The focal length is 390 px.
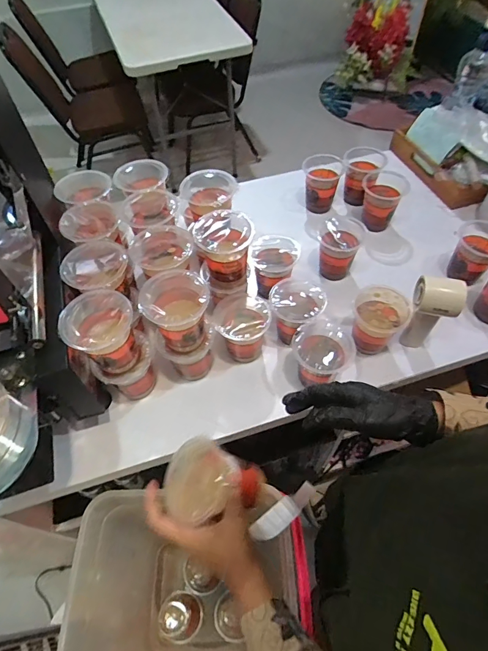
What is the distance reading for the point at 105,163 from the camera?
2.224 metres

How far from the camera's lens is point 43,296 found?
493 millimetres

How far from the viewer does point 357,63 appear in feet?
7.727

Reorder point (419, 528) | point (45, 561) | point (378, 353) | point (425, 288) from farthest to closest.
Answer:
point (45, 561), point (378, 353), point (425, 288), point (419, 528)

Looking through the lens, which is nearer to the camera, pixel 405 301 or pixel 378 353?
pixel 405 301

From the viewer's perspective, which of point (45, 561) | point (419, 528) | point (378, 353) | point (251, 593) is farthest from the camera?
point (45, 561)

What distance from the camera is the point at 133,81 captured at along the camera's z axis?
1.860 m

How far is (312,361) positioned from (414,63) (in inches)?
98.65

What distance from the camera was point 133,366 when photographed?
57.6cm

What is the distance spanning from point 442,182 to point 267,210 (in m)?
0.384

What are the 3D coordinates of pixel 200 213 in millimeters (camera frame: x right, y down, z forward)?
(-71, -182, 635)

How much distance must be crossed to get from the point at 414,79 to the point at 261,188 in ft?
6.842

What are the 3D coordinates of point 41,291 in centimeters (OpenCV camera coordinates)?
(-25.7, -4.3, 49.5)

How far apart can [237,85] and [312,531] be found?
2168 millimetres

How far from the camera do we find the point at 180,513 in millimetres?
446

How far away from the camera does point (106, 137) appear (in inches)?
82.69

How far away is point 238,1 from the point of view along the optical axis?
196.6cm

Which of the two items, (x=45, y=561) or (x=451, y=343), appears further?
(x=45, y=561)

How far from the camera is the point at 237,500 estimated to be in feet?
1.392

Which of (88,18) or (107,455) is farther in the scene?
(88,18)

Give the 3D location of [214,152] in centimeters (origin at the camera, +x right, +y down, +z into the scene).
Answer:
(-17.3, -103.0, 232.3)

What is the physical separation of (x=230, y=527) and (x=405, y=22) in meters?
2.765

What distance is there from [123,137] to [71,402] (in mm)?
1922
